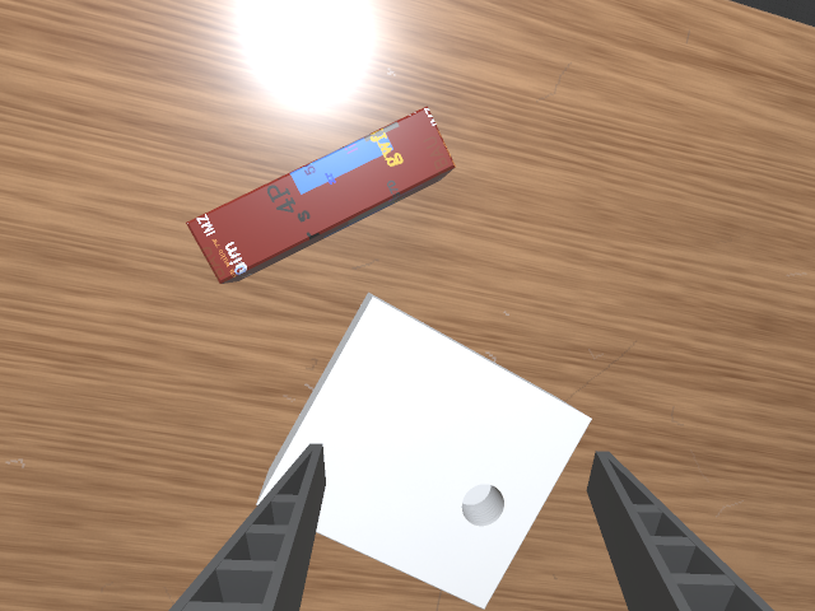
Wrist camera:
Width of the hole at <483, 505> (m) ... 0.014 m
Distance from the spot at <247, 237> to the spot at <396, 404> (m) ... 0.066 m
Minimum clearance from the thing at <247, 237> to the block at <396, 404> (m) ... 0.023 m
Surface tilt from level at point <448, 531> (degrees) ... 0°
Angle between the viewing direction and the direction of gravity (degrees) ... 9°
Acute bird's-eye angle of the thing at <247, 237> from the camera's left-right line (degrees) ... 27°
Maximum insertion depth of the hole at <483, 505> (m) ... 0.014 m
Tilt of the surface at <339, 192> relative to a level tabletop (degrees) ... 0°
